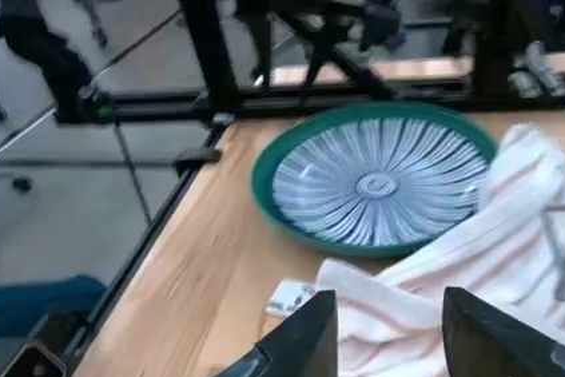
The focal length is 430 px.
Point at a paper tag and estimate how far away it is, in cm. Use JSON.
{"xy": [295, 292], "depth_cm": 36.6}
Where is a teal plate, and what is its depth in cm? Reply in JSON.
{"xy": [369, 174], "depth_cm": 43.3}
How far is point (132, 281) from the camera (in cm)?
39.9
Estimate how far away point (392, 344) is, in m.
0.295
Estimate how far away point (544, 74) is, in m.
0.575
